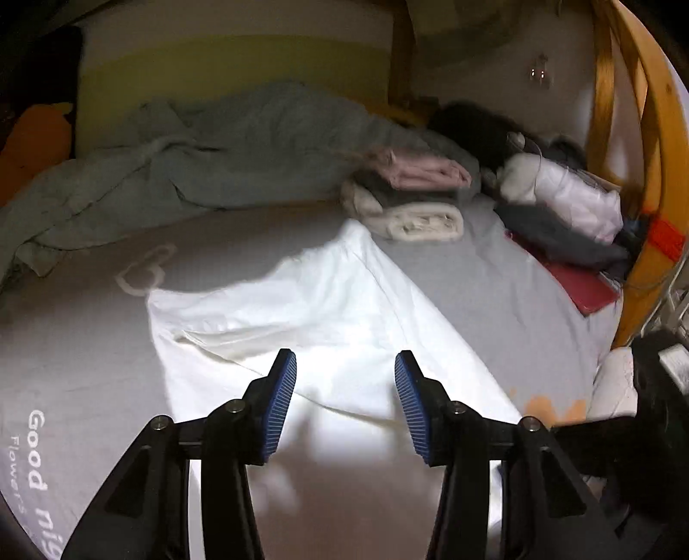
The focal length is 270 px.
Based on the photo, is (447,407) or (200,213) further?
(200,213)

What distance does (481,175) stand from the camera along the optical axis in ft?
2.002

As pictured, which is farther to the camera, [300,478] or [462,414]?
[300,478]

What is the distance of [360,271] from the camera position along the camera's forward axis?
0.251 meters

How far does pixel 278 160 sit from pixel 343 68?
31.83 inches

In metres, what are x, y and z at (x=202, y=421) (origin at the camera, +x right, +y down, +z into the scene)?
(-0.047, 0.045, 0.071)

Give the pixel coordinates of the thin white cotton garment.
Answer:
(327, 302)

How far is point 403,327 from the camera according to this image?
0.207 metres

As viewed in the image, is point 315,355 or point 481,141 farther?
point 481,141

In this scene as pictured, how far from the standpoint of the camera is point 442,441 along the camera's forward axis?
0.214 feet

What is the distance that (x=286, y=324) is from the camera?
0.225 m

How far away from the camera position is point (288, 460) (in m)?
0.145

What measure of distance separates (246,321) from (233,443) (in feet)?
0.602

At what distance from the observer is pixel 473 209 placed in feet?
1.656

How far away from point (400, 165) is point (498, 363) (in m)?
0.289

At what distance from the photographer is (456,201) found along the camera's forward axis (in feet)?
1.335

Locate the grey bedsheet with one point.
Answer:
(86, 345)

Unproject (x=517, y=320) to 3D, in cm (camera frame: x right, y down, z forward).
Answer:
(21.1, 4.1, 26.7)

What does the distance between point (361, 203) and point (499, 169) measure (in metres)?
0.442
